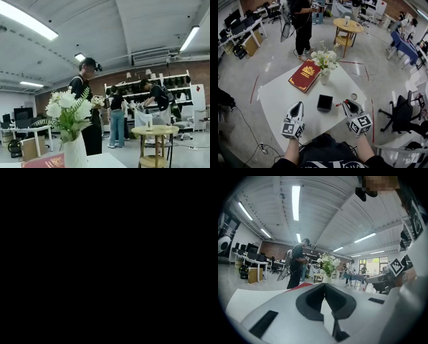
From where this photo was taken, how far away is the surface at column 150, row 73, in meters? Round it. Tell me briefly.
Looks like 4.1 meters.
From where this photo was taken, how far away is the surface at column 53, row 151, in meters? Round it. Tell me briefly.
The depth is 2.3 meters.
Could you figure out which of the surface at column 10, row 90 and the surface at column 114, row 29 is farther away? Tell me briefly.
The surface at column 10, row 90 is the more distant one.
